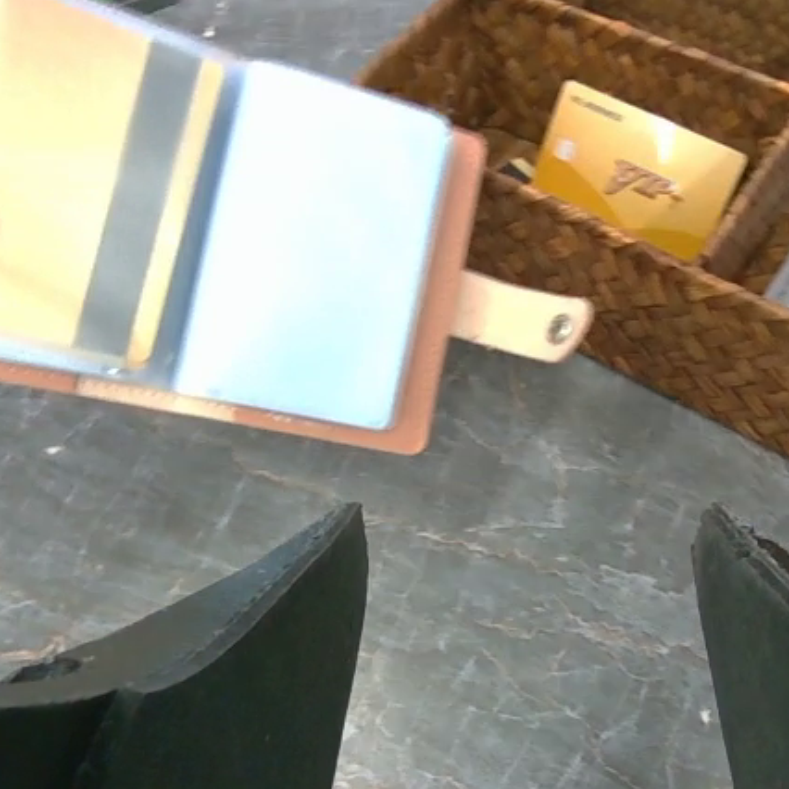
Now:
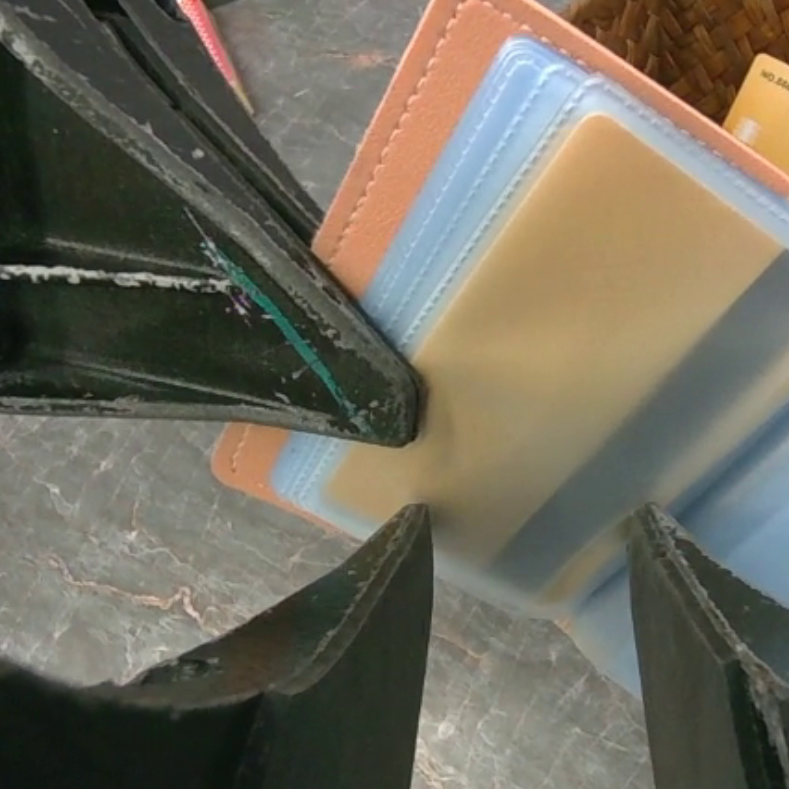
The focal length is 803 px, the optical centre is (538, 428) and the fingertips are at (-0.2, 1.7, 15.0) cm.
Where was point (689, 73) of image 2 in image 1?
[509, 102]
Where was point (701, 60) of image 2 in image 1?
[517, 89]
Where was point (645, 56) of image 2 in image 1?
[465, 88]
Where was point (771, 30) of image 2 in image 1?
[575, 60]
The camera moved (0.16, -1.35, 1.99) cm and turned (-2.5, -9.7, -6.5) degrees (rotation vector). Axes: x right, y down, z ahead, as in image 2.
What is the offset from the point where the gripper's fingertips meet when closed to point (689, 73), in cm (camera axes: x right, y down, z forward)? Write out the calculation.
Match in image 1: (509, 102)
Lens distortion: small
Without the rotation = (509, 102) rotated by (2.5, 9.7, 6.5) degrees = (687, 63)
Parallax in y = 63 - 73 = -10 px
Pixels from centre = 63 - 428 = -365 px
Depth = (focal length * move down - pixels from centre * move ahead) / parallax = (803 * (-1.35) - (-365) * 1.99) / (-10) = (-1084.05 - (-726.35)) / (-10) = -357.7 / (-10) = 35.8 cm
Right of the camera ~ 6.8 cm
Down from the camera ~ -16.0 cm
From the fingertips = (right, down, depth) - fingertips = (6.8, -16.0, 35.8) - (-0.2, 1.7, 15.0) = (7.0, -17.7, 20.8) cm
Between the fingers? no
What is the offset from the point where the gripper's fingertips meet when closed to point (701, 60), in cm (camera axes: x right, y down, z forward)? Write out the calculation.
Match in image 1: (517, 89)
Lens distortion: small, but the shift is too small to rely on once the turn is undone
Depth by eye ~ 33.5 cm
Right of the camera = (x - centre x) * depth / focal length = (701 - 538) * 33.5 / 803 = 6.8 cm
Down from the camera = (y - centre y) * depth / focal length = (60 - 428) * 33.5 / 803 = -15.4 cm
From the fingertips = (right, down, depth) - fingertips = (6.8, -15.4, 33.5) - (-0.2, 1.7, 15.0) = (7.0, -17.1, 18.5) cm
Between the fingers? no
